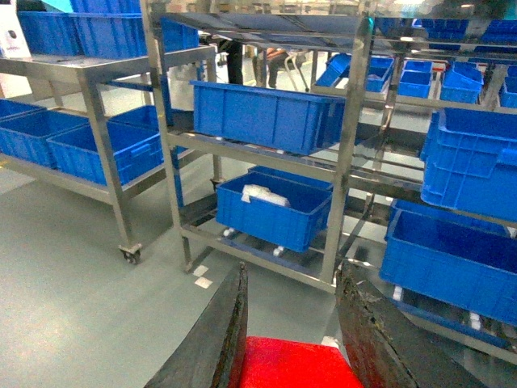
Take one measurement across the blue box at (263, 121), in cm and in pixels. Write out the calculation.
Actual size ~ 16.9 cm
Edge pixels: (260, 144), (268, 90)
Apparent size = sqrt((268 - 260)**2 + (144 - 90)**2) = 55 px
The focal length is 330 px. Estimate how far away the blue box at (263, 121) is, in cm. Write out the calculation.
Distance = focal length * actual size / apparent size = 330 * 16.9 / 55 = 101.4 cm
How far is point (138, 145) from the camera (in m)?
1.444
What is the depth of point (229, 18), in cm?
93.2
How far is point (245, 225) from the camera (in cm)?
132.3
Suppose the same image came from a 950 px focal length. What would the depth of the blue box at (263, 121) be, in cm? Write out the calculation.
Distance = focal length * actual size / apparent size = 950 * 16.9 / 55 = 291.9 cm
